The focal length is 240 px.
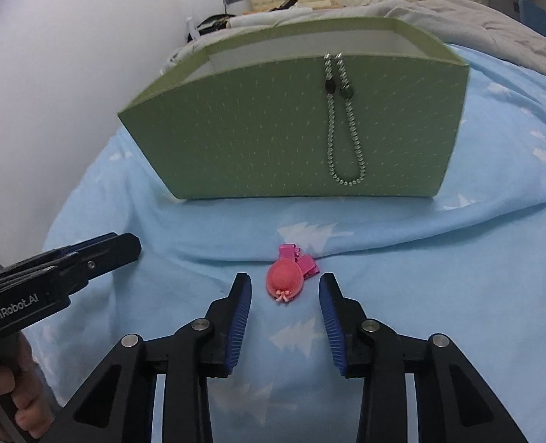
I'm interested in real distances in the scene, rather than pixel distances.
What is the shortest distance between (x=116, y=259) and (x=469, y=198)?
25.4cm

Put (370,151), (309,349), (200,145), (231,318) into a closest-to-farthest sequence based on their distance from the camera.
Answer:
1. (231,318)
2. (309,349)
3. (370,151)
4. (200,145)

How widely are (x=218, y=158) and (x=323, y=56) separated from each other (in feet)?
0.342

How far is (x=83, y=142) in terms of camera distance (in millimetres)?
747

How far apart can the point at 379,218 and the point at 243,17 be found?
2.832 ft

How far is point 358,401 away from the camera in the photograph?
0.297 ft

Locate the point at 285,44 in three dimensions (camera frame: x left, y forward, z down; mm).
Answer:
(-13, 224, -206)

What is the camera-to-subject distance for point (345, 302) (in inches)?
3.55

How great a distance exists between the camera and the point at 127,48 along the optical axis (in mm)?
823

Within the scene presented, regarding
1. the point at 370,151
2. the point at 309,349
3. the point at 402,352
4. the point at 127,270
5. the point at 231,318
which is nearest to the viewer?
the point at 402,352

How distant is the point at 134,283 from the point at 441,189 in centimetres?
26.3

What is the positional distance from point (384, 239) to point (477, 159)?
0.142 meters

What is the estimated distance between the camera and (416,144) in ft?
0.399

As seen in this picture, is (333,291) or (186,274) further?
(186,274)

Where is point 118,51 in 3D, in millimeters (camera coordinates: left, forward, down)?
(786, 775, -844)

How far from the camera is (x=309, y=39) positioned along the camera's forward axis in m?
0.213

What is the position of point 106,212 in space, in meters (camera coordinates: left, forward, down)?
(0.219, 0.260, -0.011)

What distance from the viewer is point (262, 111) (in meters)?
0.133

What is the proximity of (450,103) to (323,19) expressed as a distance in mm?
190

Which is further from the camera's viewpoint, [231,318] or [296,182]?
[296,182]

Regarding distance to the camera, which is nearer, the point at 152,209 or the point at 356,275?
the point at 356,275

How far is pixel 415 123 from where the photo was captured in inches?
4.38

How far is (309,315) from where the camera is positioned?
0.422ft
